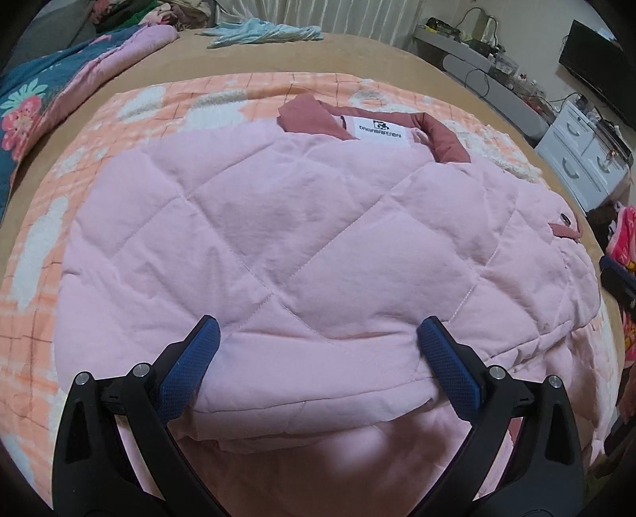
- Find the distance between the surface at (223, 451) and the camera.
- 82 millimetres.
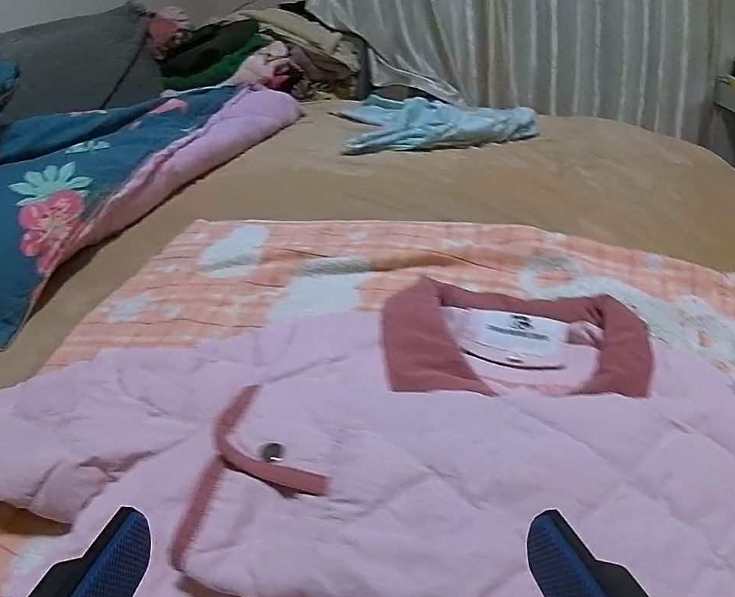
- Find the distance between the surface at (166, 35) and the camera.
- 1740 millimetres.
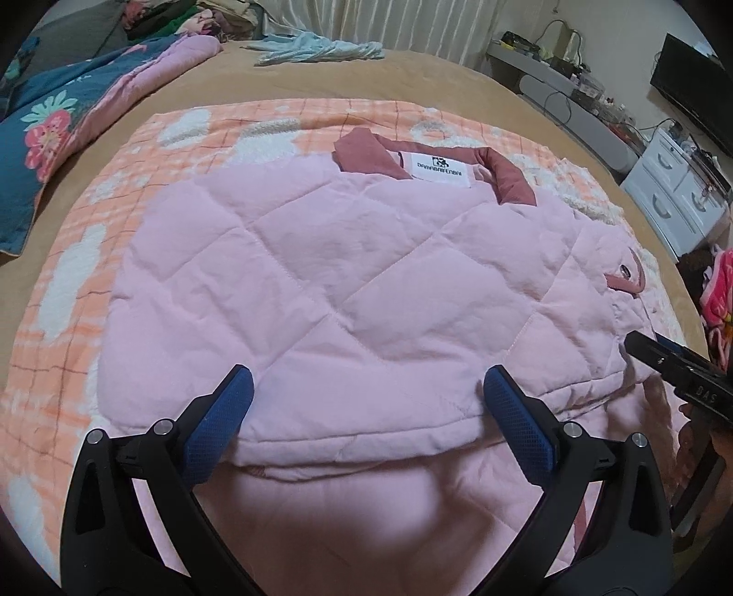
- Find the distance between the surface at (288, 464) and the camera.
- 95 millimetres.
